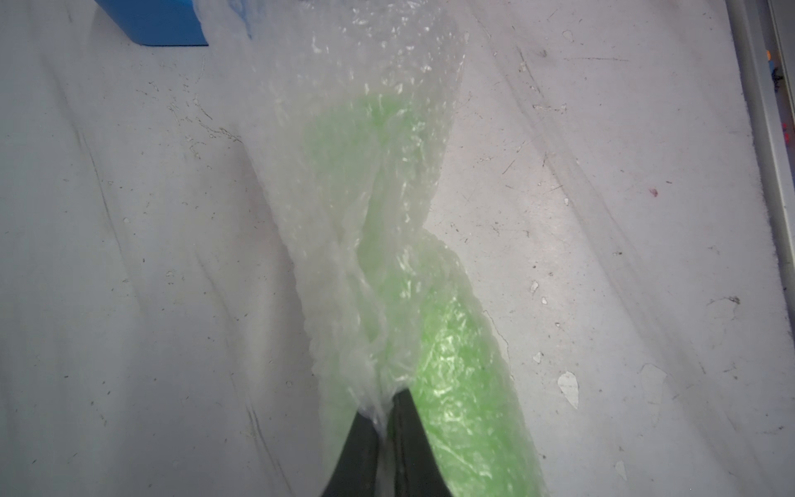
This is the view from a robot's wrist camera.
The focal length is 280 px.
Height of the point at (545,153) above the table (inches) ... 0.0
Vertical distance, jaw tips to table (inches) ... 3.2
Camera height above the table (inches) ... 7.2
